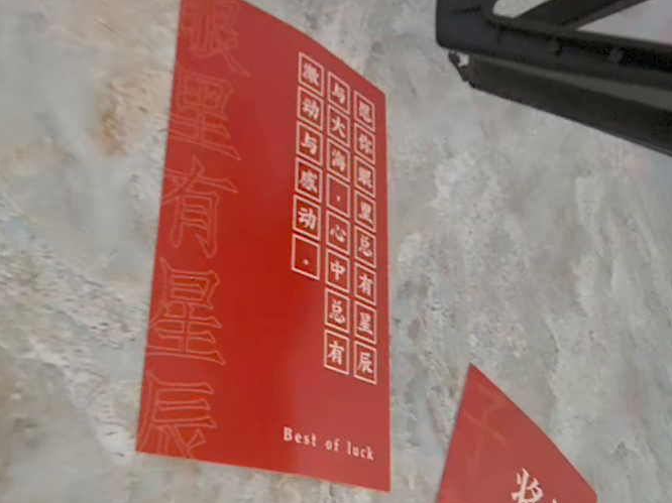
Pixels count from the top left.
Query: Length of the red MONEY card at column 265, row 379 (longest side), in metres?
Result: It's about 0.142 metres long.
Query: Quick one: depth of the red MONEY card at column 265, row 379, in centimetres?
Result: Looks like 19.7 centimetres.
